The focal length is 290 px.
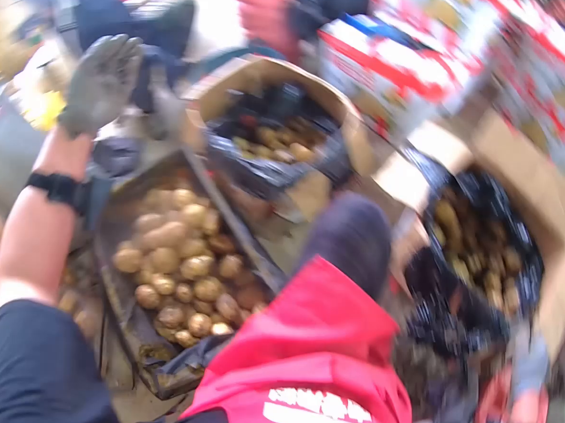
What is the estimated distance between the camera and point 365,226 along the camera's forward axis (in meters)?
0.43

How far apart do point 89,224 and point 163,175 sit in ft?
2.36

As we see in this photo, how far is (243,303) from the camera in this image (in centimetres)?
80.5

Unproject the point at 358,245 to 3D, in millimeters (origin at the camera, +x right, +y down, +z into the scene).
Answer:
(113, 48, 425)

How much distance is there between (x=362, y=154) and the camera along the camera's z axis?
2.651 feet

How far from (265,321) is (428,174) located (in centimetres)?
54.7

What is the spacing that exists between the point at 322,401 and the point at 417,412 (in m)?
0.55

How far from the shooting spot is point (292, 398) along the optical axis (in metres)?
0.34

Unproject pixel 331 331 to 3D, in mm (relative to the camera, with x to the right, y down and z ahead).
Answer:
(79, 185, 426)

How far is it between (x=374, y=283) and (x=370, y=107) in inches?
33.25

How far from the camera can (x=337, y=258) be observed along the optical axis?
42.9cm

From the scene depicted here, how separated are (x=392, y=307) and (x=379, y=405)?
508 mm

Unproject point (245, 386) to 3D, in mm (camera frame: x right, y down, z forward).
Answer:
(-52, 249, 362)

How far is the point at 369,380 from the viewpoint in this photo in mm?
373

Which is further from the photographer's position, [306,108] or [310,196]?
[306,108]

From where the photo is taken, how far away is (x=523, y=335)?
0.34 meters

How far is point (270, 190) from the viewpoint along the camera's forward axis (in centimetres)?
75.9

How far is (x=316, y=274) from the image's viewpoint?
42.6 centimetres

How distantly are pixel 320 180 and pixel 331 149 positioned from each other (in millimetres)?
107
